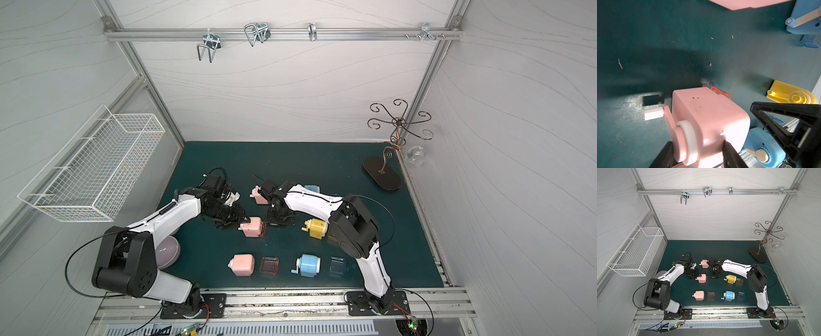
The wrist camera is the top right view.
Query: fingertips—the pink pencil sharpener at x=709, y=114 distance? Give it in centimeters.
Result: 3.1 cm
